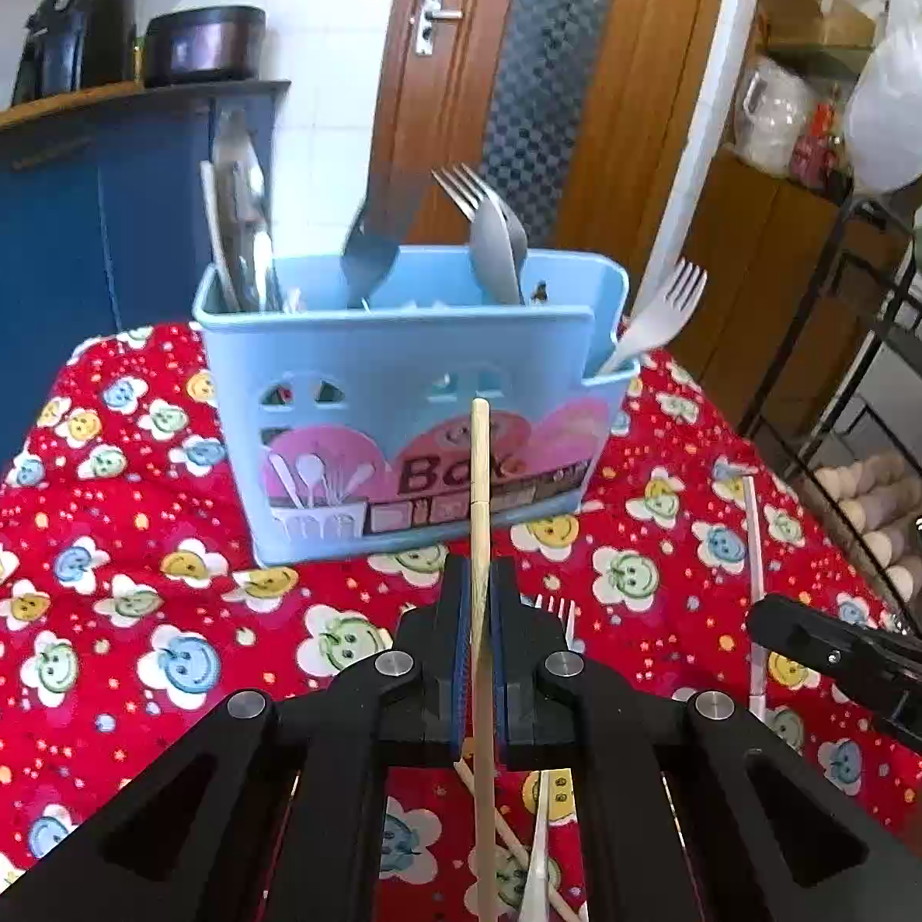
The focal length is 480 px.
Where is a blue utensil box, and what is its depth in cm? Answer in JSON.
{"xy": [340, 408], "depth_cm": 16.6}
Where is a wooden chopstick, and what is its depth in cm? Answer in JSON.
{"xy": [478, 461], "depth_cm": 13.4}
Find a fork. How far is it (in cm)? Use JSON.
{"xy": [677, 296], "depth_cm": 22.0}
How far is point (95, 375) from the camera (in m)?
0.298
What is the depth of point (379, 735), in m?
0.066
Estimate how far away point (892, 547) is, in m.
0.329
